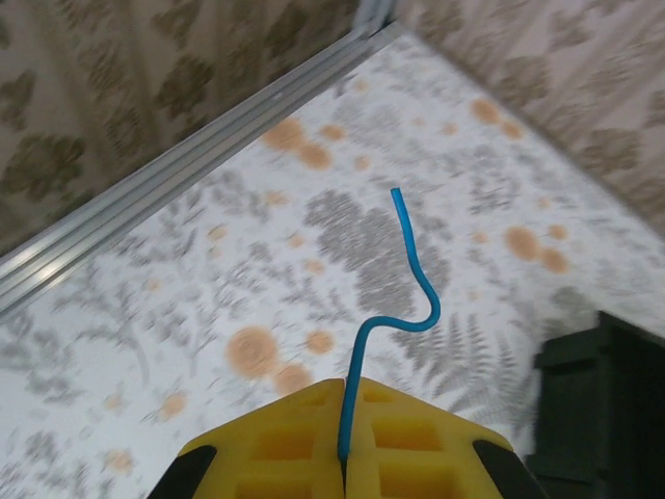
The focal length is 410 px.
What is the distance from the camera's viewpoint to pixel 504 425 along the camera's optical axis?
0.35 meters

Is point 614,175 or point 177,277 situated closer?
point 177,277

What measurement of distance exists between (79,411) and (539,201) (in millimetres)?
487

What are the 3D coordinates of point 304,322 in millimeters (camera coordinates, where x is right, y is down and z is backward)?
(-26, 61, -341)

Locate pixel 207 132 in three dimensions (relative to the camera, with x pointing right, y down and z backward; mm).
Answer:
(-129, -118, -404)

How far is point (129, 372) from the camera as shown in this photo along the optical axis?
0.962 feet

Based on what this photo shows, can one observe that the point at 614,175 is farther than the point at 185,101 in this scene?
Yes

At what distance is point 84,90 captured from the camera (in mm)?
296

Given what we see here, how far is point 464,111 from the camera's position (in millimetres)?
496

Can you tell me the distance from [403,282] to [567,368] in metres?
0.16

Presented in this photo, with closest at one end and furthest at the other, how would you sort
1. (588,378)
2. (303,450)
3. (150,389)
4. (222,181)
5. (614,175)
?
(303,450), (150,389), (588,378), (222,181), (614,175)

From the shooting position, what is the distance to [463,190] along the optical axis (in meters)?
0.45

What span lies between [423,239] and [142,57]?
0.959 ft

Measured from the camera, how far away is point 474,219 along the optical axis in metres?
0.43

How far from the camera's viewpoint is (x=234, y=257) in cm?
34.8

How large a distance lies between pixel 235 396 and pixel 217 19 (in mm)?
319

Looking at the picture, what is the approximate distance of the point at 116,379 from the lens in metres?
0.29

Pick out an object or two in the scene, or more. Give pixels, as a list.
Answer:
- blue cable (419,272)
